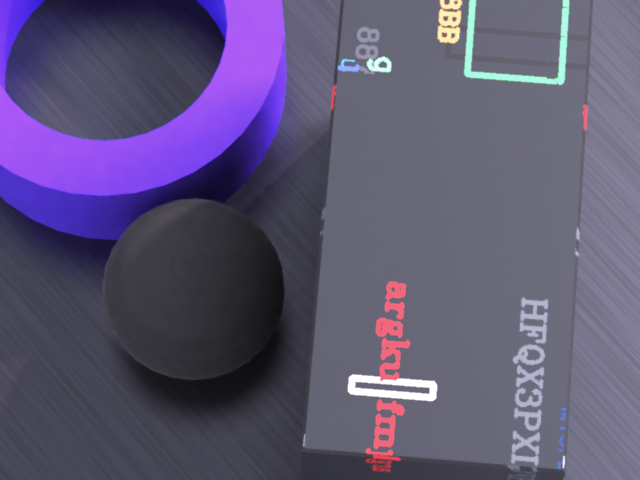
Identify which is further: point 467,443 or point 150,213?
point 150,213

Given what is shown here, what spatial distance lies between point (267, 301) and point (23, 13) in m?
0.14

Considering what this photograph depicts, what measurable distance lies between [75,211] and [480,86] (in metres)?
0.21

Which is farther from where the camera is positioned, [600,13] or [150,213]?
[600,13]

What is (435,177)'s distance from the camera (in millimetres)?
615

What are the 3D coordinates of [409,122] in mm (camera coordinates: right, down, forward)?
(22, -29, 619)

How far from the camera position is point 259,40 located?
2.585 ft

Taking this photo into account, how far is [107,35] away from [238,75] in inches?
2.90

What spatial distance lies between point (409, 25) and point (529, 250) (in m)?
0.07

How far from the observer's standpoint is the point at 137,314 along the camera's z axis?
0.76 m

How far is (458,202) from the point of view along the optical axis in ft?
2.01

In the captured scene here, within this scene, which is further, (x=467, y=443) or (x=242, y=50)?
(x=242, y=50)

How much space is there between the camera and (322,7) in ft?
2.76

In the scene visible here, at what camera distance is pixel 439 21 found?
0.63 meters

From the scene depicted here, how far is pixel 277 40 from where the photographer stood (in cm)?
78.8

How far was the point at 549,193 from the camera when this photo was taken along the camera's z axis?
0.61 meters

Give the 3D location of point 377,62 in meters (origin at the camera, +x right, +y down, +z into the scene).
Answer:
(0.014, -0.044, 0.623)
